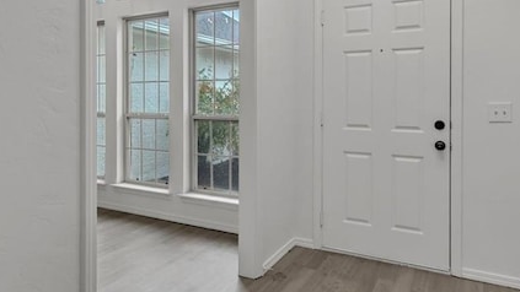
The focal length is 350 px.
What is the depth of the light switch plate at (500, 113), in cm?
238.5
